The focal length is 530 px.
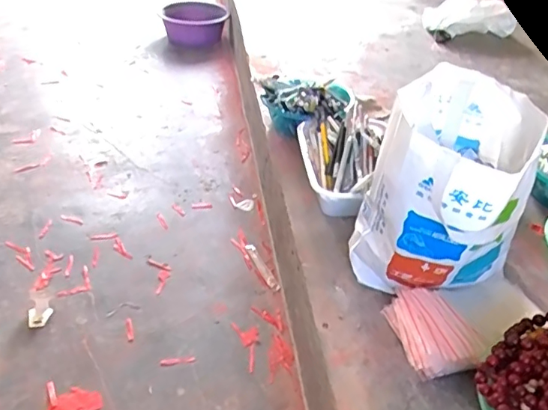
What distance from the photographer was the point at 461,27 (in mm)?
1779

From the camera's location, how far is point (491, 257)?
0.81 meters

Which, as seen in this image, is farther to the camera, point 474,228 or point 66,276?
point 66,276

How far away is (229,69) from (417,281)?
4.235 ft

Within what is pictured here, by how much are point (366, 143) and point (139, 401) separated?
0.62 metres

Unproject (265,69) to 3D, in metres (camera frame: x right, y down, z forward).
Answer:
(-0.024, -0.393, 1.531)

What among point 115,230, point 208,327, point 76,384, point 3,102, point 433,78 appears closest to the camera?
point 433,78

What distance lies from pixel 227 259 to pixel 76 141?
63.7 centimetres

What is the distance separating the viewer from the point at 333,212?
3.242 feet

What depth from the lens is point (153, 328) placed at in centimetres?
101.4

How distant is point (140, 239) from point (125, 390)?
0.39m

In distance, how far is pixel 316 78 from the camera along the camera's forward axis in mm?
1430

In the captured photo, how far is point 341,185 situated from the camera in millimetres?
972

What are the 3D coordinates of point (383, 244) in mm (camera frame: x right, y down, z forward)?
(171, 62, 826)

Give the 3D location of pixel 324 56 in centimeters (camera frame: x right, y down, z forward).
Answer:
(15.2, -44.6, 158.1)

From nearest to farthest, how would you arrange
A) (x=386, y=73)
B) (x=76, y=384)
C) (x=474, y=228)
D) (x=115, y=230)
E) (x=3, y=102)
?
(x=474, y=228) → (x=76, y=384) → (x=115, y=230) → (x=386, y=73) → (x=3, y=102)

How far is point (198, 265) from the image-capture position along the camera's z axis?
1153mm

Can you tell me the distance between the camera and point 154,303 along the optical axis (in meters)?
1.05

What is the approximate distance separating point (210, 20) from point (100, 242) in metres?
1.18

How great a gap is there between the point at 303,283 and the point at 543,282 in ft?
1.35

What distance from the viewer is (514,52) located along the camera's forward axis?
1.75m

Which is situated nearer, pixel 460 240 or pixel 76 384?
pixel 460 240

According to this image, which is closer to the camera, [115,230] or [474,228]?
[474,228]
